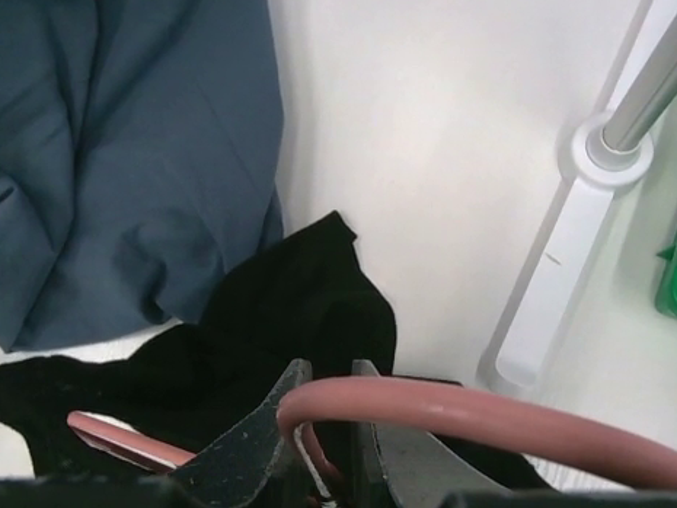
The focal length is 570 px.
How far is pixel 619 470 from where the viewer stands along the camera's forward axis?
2.61 inches

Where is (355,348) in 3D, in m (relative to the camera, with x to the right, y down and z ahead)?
(0.012, 0.065, 0.386)

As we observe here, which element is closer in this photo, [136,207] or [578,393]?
[578,393]

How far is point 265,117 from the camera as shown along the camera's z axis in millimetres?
417

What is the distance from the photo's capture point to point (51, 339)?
1.383 ft

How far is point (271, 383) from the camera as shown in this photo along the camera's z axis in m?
0.350

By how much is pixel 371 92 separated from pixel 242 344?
0.222m

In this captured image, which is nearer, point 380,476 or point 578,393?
point 380,476

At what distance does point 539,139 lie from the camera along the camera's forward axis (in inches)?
16.95

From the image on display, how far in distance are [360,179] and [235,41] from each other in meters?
0.137

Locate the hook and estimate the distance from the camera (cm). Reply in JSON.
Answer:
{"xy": [508, 415], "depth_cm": 7.0}

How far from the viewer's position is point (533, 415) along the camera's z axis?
0.230ft

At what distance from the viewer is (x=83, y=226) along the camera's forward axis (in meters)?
0.410

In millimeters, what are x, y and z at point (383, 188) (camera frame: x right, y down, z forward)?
(34, -49, 433)

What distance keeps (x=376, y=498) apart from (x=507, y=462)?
0.879ft

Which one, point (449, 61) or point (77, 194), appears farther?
point (449, 61)

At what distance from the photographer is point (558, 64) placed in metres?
0.444

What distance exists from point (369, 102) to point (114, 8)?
195mm
